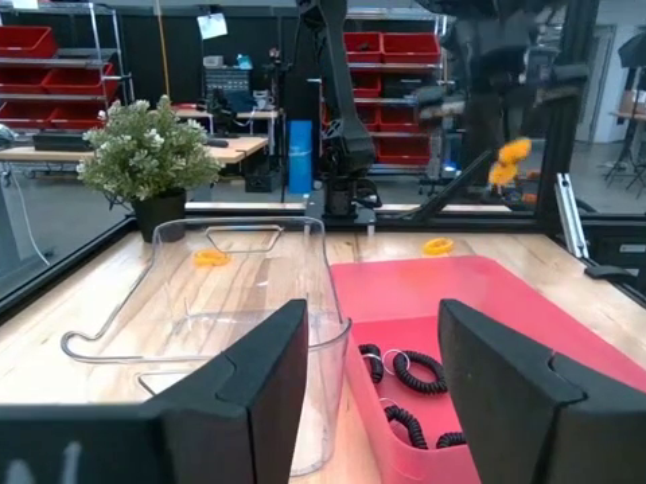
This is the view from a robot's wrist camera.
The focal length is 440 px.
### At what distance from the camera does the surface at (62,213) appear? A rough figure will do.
11ft

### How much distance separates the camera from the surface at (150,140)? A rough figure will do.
2ft

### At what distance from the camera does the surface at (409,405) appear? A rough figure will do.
1ft

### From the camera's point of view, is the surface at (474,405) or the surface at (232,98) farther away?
the surface at (232,98)

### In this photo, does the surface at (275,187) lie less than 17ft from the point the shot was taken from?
yes

